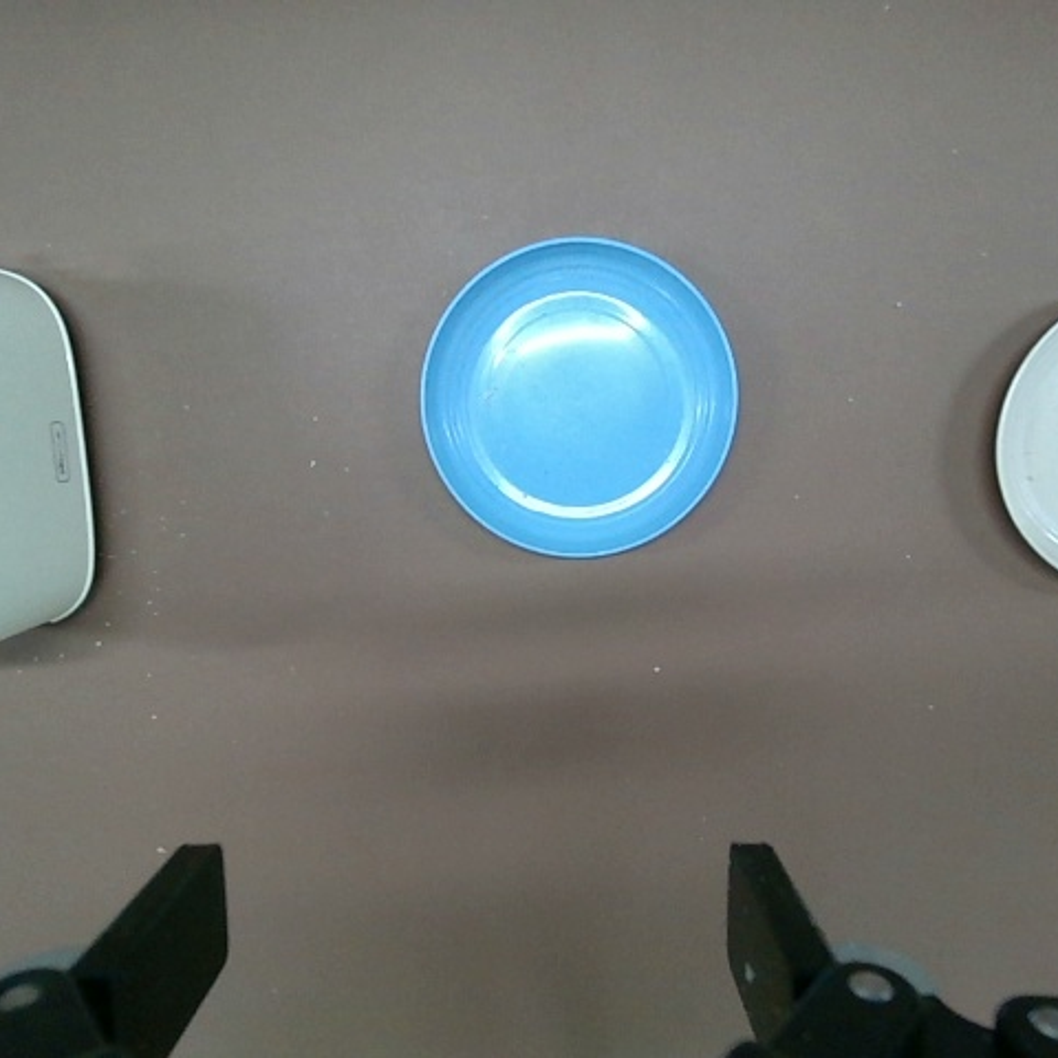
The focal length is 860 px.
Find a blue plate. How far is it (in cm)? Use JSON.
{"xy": [578, 397], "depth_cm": 55.1}
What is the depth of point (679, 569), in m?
0.575
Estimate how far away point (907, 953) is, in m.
0.616
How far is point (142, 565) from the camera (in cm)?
58.2
